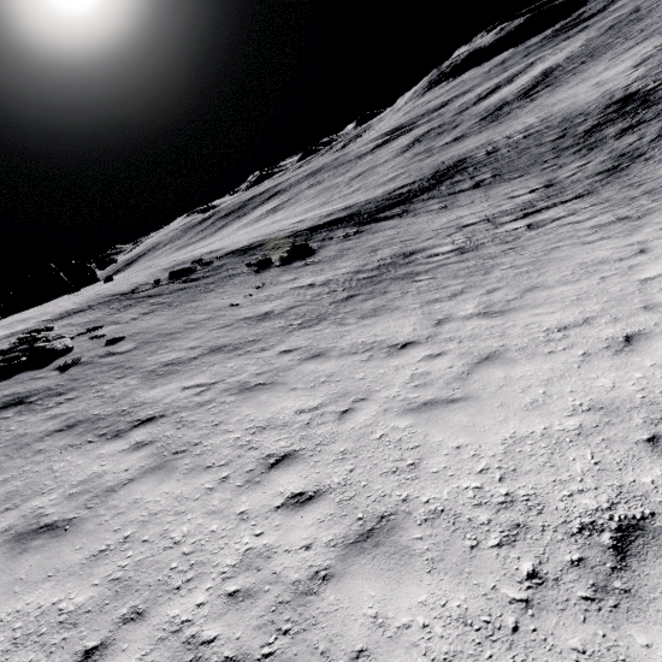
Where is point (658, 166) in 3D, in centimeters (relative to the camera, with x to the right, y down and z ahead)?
(1506, -756, 1733)

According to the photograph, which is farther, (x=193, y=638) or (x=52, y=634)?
(x=52, y=634)

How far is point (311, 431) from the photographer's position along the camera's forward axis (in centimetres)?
640

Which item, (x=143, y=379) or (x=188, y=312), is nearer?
(x=143, y=379)

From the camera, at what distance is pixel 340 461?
213 inches

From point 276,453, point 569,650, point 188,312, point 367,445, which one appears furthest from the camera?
point 188,312

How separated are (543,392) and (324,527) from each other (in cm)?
360

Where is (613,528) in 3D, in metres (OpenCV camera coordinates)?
(2.42, 1.70, 3.36)

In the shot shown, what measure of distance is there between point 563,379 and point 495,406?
1.15 metres

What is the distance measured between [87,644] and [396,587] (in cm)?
300

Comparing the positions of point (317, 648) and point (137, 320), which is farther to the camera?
point (137, 320)

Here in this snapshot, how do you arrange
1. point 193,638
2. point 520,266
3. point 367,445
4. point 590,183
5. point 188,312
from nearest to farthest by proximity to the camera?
point 193,638 → point 367,445 → point 520,266 → point 188,312 → point 590,183

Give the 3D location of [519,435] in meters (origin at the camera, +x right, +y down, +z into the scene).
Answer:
(2.35, 1.29, 4.84)

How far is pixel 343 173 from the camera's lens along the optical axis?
7092cm

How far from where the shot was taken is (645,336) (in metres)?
6.19

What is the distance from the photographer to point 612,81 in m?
35.7

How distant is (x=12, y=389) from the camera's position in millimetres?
12941

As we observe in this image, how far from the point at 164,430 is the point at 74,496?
1802mm

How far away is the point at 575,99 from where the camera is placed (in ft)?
120

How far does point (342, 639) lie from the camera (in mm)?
3148

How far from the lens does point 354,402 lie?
274 inches

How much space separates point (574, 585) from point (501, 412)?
2.58 metres

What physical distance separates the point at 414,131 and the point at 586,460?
8327cm
